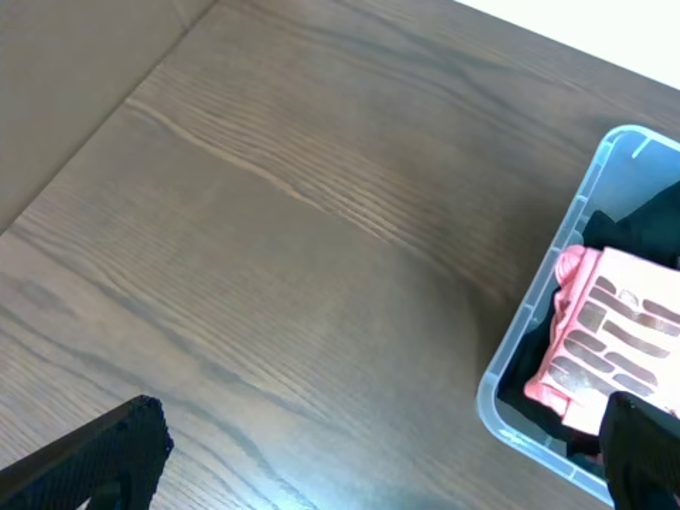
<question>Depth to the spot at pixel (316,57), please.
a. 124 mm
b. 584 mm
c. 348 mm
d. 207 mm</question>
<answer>b</answer>
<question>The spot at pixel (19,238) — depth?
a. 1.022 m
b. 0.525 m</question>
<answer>b</answer>
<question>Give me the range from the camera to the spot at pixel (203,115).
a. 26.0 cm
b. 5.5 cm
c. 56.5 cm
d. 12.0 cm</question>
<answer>c</answer>
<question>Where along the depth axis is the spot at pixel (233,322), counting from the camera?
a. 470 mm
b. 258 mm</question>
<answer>a</answer>
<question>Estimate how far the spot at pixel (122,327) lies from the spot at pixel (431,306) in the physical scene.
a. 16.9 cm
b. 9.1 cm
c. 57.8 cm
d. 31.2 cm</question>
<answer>d</answer>
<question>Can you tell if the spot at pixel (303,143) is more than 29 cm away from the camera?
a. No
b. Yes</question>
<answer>b</answer>
